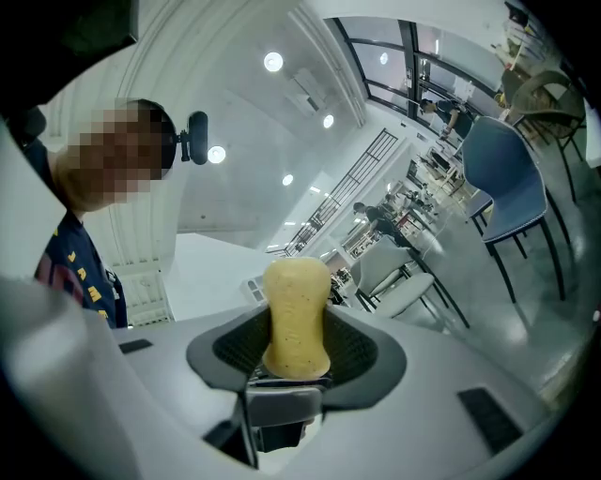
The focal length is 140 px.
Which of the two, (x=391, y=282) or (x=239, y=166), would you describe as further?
(x=239, y=166)

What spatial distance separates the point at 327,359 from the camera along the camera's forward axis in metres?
0.083

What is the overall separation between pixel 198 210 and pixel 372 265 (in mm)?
5757

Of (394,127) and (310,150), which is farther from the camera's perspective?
(310,150)

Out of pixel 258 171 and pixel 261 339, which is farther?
pixel 258 171

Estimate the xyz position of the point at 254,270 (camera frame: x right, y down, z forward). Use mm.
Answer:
(-1180, 882, 3616)

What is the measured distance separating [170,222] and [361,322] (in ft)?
6.783

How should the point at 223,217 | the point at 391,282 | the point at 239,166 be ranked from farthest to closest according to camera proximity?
the point at 223,217 → the point at 239,166 → the point at 391,282

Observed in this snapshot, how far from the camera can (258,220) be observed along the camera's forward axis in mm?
6918

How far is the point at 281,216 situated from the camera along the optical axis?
7307 millimetres

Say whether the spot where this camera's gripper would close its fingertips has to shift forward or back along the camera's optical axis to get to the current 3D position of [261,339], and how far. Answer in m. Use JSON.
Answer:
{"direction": "back", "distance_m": 0.022}

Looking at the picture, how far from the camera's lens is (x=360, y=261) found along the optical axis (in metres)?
1.184

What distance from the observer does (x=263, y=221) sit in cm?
715.1

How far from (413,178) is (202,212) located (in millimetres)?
9251

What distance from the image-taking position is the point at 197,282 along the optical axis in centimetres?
232.5

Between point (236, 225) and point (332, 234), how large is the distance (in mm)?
4491

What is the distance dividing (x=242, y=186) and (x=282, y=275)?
18.881 feet

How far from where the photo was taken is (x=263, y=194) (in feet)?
19.297

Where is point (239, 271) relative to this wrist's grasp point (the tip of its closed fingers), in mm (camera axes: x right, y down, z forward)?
(-1454, 787, 3177)

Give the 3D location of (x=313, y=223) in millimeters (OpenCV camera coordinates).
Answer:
(654, -657, 6680)

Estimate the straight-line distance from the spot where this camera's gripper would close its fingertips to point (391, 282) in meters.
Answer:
1.451

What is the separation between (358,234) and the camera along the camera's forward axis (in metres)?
5.658

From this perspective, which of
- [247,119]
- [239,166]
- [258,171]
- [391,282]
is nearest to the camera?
[391,282]

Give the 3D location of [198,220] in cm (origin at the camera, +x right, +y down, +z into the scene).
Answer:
(-400.6, -66.1, 492.8)

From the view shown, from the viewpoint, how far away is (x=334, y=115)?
174.38 inches

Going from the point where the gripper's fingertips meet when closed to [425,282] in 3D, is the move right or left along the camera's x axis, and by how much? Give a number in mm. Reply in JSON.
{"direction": "right", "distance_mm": 711}

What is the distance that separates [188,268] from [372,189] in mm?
6317
